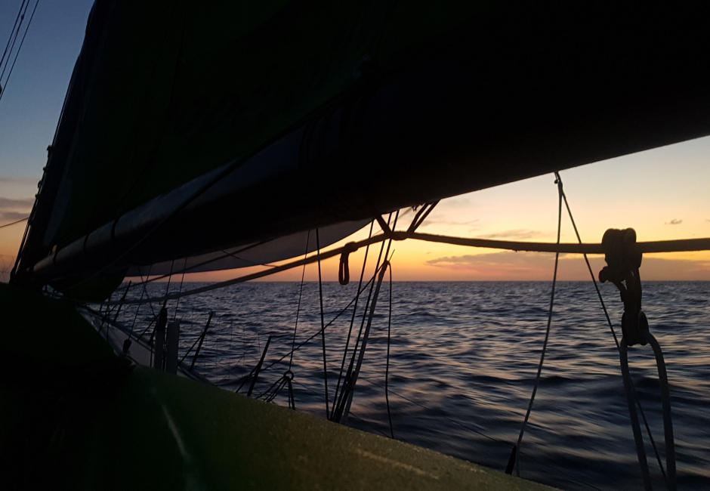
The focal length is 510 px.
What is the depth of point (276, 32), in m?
1.33
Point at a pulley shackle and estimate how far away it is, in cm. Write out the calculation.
Pixel: (626, 279)
Endpoints: (614, 228), (638, 343)
Apparent span = √((638 − 614)² + (343 − 228)²) = 117 px
Real span ≈ 20.2 cm
Depth = focal length × real span ÷ apparent span = 510 × 20.2 ÷ 117 = 88.1 cm
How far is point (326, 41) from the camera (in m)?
1.19
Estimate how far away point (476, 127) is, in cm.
77.0
